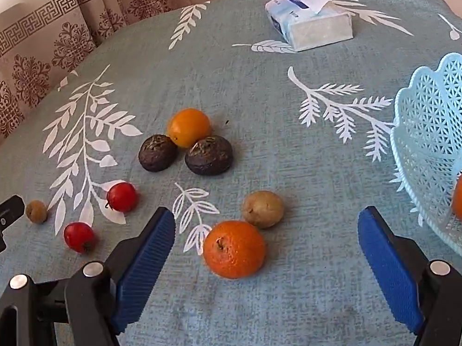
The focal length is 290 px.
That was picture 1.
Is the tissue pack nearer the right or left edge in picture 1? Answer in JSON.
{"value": "right"}
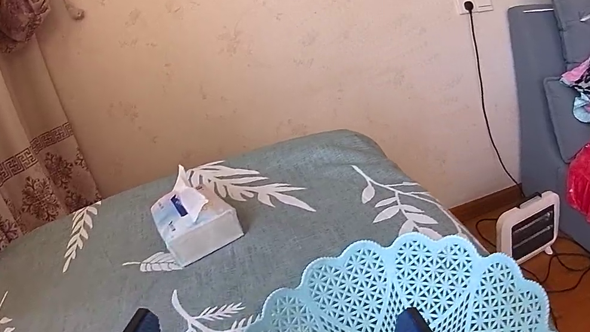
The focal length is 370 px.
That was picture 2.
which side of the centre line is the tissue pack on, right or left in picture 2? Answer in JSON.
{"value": "left"}
